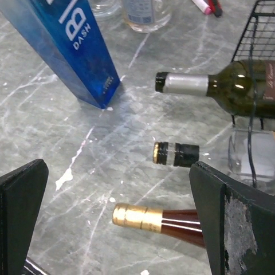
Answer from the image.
For the red-brown bottle located at (149, 218) versus the green wine bottle located at (250, 86), the item nearer the tool tip is the red-brown bottle.
